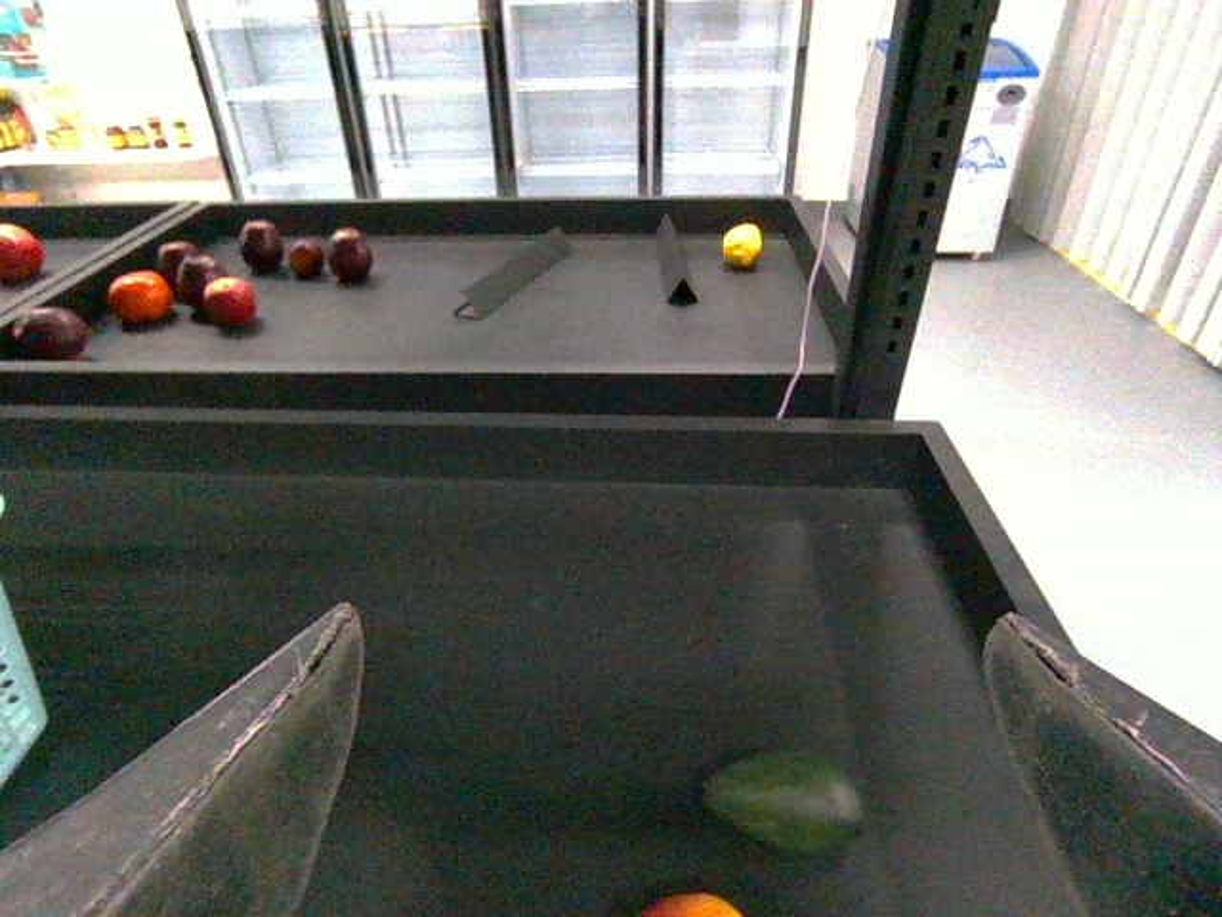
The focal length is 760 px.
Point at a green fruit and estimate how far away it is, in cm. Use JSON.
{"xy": [785, 797], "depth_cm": 45.8}
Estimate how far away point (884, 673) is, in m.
0.595
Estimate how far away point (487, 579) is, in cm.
68.7
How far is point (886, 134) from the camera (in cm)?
65.3
